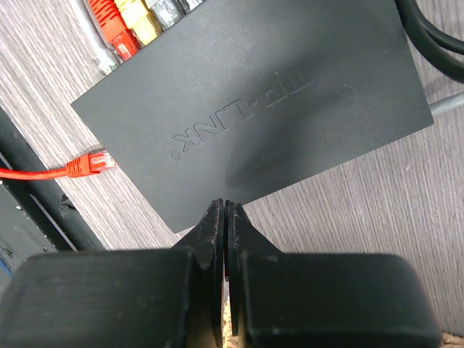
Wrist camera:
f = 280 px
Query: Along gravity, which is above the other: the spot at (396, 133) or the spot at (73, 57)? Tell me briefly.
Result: It's the spot at (396, 133).
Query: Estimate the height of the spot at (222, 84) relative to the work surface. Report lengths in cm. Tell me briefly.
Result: It's 2.9 centimetres up.
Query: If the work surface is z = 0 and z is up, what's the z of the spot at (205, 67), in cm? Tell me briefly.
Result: Its height is 2.9 centimetres.
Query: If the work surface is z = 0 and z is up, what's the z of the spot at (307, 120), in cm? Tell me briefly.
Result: Its height is 3.1 centimetres.
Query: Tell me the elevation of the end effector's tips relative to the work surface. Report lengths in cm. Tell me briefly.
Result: The drop is 4.6 centimetres.
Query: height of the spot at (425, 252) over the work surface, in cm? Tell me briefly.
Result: Its height is 0.0 centimetres.
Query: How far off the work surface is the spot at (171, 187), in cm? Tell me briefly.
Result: It's 2.6 centimetres up.
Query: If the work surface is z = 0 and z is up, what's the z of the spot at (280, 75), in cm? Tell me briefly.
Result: It's 3.1 centimetres up.
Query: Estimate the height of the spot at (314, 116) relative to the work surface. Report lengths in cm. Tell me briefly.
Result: It's 3.1 centimetres up.
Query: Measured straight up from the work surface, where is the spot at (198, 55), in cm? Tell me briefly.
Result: Its height is 2.9 centimetres.
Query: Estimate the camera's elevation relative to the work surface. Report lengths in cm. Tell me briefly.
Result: It's 17.2 centimetres up.
